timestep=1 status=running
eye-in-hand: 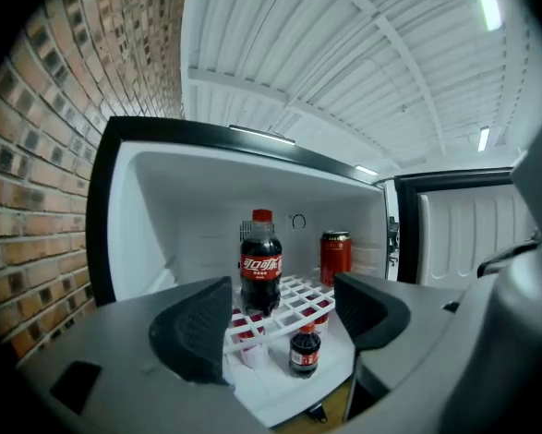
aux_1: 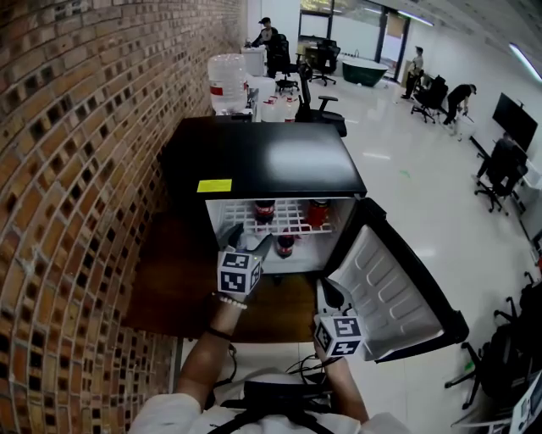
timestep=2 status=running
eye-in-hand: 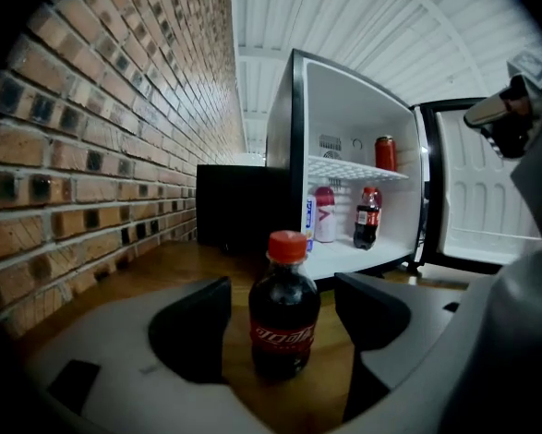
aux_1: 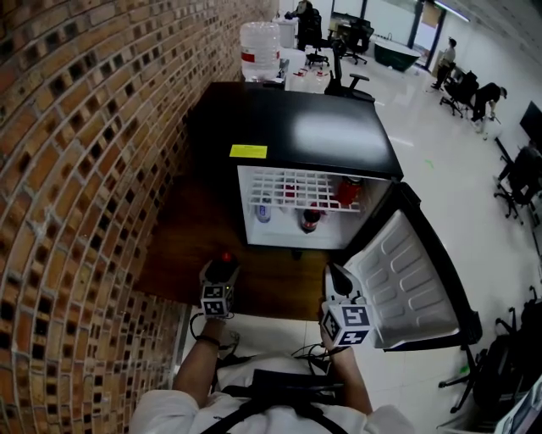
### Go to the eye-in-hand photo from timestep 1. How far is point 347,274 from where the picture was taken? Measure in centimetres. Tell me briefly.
About 7.7 cm.

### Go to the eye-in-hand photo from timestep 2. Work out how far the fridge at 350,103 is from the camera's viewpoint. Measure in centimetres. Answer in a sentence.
The fridge at 350,103 sits about 26.9 cm away.

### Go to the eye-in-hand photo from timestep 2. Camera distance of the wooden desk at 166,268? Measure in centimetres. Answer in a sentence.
I'd say 30.7 cm.

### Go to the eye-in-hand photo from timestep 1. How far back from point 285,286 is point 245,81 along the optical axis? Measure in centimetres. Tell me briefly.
Around 95.5 cm deeper.

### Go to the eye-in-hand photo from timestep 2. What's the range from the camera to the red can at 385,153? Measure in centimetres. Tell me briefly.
Approximately 29.9 cm.

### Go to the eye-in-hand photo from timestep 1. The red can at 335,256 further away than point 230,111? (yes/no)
no

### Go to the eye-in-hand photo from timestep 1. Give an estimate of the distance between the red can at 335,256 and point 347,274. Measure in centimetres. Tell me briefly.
Close to 19.1 cm.

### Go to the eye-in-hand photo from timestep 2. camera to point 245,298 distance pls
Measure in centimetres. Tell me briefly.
Roughly 23.7 cm from the viewpoint.

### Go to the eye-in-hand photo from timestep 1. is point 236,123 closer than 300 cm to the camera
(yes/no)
yes

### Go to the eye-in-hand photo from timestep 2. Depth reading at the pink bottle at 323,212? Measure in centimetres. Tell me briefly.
Somewhere near 36.4 cm.

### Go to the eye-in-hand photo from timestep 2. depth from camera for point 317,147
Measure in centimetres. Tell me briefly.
Somewhere near 39.9 cm.

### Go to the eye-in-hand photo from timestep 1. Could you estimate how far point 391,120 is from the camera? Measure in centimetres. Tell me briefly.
Maybe 155.4 cm.

